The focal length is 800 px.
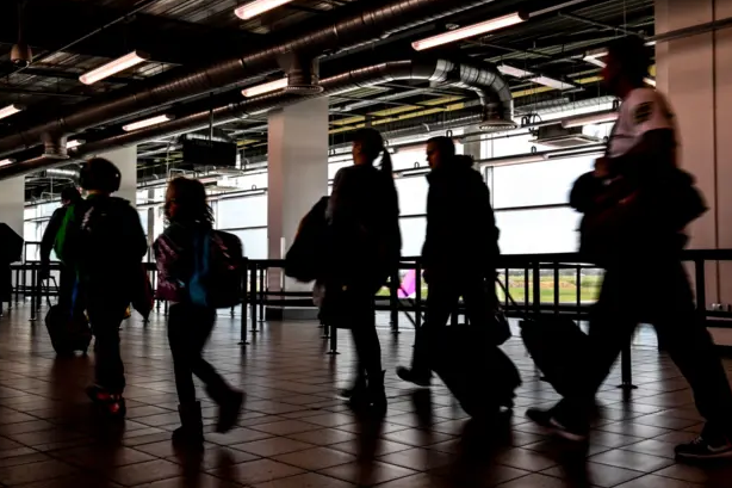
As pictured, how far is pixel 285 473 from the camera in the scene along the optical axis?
266 centimetres

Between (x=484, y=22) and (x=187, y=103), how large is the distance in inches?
328

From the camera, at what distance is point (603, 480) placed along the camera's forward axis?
8.31ft

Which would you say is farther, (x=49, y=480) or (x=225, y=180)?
(x=225, y=180)

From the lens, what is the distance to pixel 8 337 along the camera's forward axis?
26.8 ft

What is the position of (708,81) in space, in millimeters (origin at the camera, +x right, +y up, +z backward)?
(3101, 1467, -7214)

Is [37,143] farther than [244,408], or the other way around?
[37,143]

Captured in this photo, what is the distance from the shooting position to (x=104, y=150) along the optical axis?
668 inches

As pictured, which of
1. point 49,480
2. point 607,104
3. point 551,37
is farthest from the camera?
point 607,104

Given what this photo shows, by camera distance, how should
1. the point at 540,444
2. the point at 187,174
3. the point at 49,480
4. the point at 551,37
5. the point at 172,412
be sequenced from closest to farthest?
the point at 49,480 → the point at 540,444 → the point at 172,412 → the point at 551,37 → the point at 187,174

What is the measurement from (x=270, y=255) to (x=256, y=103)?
8.07 ft

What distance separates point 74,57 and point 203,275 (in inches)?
425

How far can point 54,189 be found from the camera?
3006cm

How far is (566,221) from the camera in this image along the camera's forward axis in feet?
53.8

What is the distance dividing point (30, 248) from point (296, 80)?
86.7ft

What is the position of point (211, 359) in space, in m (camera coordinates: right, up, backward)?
(-1.19, -0.89, -6.17)

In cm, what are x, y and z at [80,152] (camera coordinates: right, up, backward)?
(-615, 198, -1725)

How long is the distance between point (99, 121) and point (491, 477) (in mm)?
11833

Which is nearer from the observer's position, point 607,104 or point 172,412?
point 172,412

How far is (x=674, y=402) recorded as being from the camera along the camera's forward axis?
4.07m

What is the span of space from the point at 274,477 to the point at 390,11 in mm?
5988

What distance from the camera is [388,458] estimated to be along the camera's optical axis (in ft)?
9.40

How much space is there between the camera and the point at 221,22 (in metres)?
10.8
